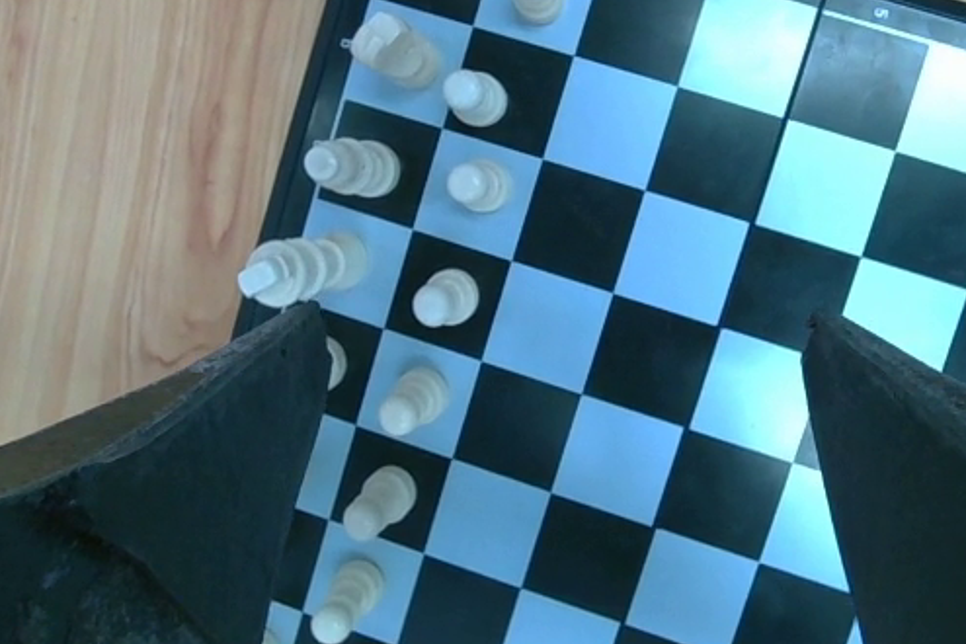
**Question:** Robot, how far are your fingertips from the board at (767, 141)? I need it in centimeters. Just the number.
**Answer:** 11.8

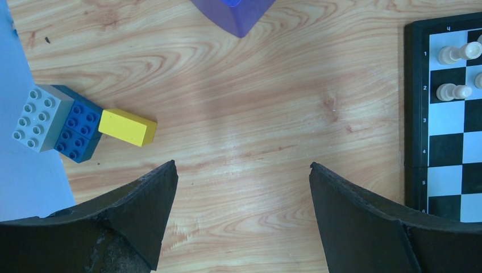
**Question:** Robot, how far are your fingertips from the board at (442, 122)? I need it in centimeters. Just the number.
**Answer:** 21.8

